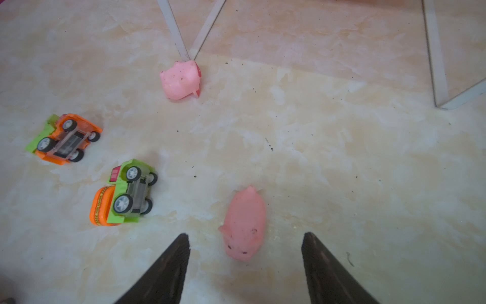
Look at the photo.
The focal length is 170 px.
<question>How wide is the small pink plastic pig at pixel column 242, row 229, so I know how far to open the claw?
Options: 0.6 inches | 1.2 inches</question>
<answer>1.2 inches</answer>
